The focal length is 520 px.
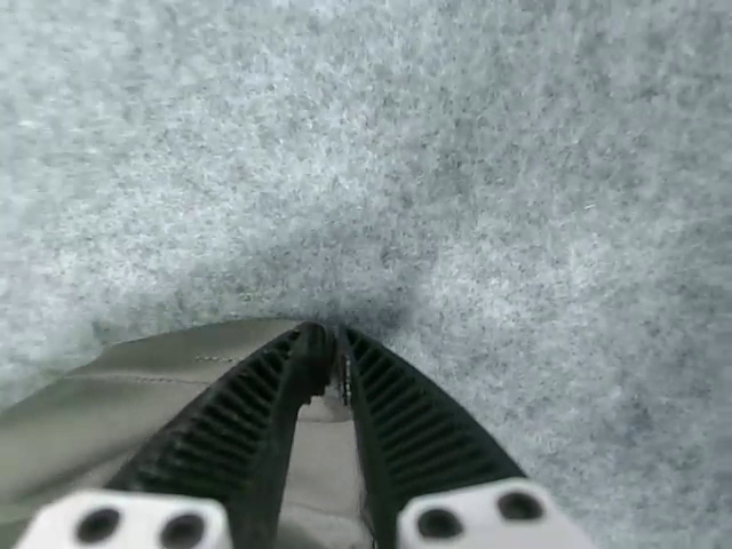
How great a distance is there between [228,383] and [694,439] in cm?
14.8

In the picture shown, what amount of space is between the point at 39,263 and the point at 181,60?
79 millimetres

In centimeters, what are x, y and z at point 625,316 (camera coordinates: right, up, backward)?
(7.6, -1.4, -15.0)

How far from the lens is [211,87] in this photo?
0.136 meters

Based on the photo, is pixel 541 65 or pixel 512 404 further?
pixel 512 404

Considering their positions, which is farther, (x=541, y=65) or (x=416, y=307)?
(x=416, y=307)

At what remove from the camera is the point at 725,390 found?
0.513 feet

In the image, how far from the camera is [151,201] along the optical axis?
15.0cm

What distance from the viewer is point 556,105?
0.425 feet

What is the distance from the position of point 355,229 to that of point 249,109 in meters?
0.042

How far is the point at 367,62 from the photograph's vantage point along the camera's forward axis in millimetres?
129

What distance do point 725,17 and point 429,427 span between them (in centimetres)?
11.5

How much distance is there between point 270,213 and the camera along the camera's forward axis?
5.79 inches

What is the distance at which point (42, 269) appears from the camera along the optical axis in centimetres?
16.2

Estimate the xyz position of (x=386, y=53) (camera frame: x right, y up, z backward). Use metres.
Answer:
(0.006, 0.053, -0.128)

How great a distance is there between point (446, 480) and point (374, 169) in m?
0.083

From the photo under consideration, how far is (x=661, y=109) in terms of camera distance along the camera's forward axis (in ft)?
0.419

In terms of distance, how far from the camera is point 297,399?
0.116 metres

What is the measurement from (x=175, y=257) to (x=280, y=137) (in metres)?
0.049

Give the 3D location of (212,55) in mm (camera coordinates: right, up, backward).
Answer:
(-37, 54, -132)
